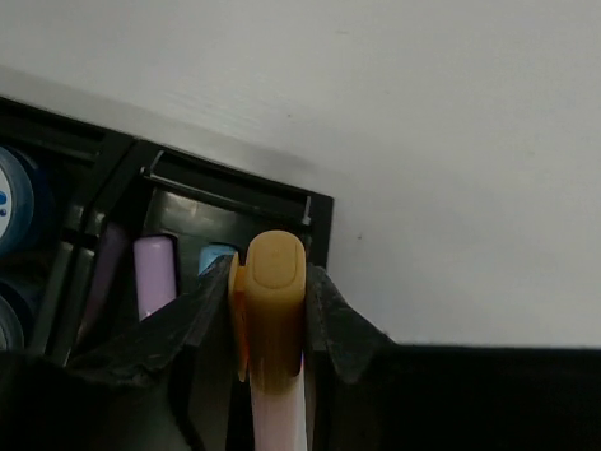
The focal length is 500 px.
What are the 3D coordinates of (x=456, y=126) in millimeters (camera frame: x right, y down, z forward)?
(102, -65, 329)

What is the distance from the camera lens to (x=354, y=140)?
32.5 centimetres

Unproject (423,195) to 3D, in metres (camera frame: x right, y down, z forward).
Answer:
(0.081, -0.020, 0.330)

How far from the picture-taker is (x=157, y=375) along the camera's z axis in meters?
0.07

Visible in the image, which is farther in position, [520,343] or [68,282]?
[520,343]

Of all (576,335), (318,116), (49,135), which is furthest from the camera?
(576,335)

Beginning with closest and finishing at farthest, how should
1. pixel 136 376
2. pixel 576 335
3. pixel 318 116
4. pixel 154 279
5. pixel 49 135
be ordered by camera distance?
pixel 136 376
pixel 49 135
pixel 154 279
pixel 318 116
pixel 576 335

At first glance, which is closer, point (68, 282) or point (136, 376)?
point (136, 376)

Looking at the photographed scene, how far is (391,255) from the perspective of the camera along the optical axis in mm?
331

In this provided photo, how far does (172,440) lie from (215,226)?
250mm

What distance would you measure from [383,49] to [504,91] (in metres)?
0.09

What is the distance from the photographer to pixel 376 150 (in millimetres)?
326

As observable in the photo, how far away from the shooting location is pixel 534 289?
34.0 centimetres

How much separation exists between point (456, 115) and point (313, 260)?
5.89 inches

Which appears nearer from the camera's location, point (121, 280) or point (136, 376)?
point (136, 376)

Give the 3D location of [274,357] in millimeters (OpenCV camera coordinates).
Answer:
(-7, 35, 132)

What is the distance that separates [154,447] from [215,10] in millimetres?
299

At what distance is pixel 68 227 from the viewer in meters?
0.24

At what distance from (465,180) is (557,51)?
0.344 ft

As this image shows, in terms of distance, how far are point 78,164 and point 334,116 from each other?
6.41 inches

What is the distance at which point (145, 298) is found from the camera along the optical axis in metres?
0.30

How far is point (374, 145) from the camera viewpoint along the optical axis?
326 millimetres

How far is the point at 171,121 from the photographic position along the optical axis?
0.32 meters
